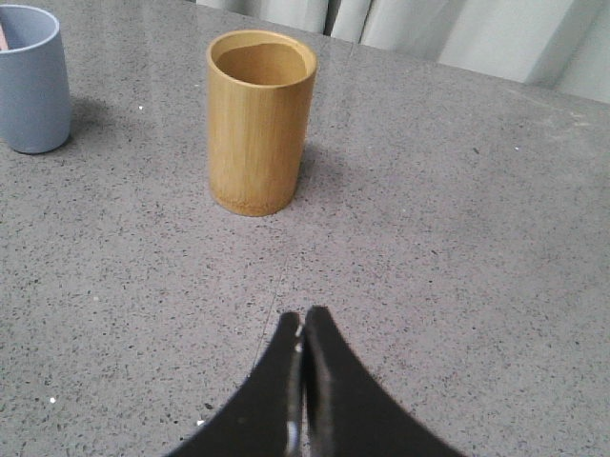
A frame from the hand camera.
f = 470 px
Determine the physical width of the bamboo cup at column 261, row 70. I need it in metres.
0.076 metres.
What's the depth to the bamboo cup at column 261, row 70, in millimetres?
385 millimetres.
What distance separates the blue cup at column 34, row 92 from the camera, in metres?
0.369 metres.
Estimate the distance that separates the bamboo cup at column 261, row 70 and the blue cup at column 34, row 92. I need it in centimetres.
17.7 centimetres.
